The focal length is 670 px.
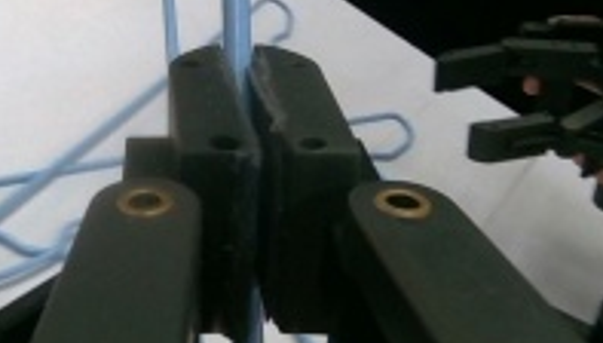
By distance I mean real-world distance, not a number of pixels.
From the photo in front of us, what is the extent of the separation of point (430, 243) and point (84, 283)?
0.038m

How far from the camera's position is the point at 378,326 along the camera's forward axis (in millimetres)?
80

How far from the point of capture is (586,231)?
0.534 metres

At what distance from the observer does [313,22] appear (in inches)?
23.61

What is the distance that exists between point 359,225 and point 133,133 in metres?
0.359

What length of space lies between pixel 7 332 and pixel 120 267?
0.013 m

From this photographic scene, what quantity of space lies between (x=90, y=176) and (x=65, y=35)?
13.6 cm

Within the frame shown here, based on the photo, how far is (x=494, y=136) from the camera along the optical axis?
0.356 meters

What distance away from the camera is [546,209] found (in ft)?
1.750

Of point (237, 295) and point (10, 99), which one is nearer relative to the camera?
point (237, 295)

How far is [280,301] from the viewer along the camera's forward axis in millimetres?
92

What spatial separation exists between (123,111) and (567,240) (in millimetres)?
331

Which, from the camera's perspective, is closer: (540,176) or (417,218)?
(417,218)

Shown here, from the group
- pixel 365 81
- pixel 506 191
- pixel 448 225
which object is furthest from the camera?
pixel 365 81

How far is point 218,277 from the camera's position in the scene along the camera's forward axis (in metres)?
0.092

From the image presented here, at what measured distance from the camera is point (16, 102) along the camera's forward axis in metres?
0.394

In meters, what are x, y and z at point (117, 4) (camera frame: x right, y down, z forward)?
(-0.145, -0.132, 0.509)

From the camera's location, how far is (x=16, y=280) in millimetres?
313

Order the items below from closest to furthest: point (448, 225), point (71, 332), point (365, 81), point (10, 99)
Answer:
point (71, 332), point (448, 225), point (10, 99), point (365, 81)

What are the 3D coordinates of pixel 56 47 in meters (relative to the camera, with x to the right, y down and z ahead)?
(-0.172, -0.087, 0.446)

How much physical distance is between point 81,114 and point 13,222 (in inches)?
3.88

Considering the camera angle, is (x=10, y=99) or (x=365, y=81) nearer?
(x=10, y=99)

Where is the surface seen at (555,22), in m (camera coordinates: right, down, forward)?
(0.150, -0.090, 0.428)
